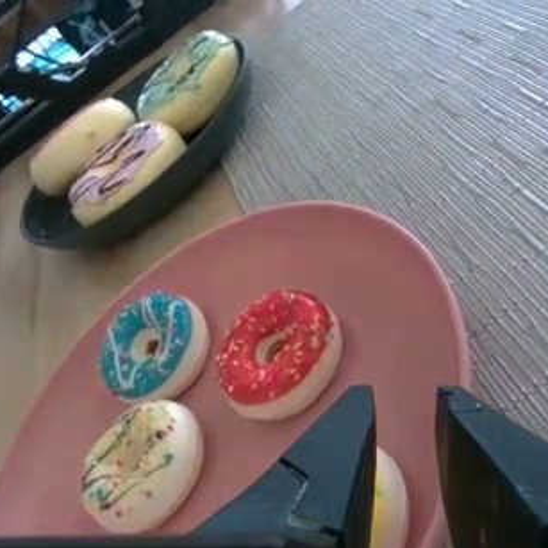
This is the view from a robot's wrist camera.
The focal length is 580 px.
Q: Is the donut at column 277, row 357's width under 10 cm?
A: Yes
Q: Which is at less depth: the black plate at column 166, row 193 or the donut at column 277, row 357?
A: The donut
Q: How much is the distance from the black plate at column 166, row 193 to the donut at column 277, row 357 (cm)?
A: 18.3 cm
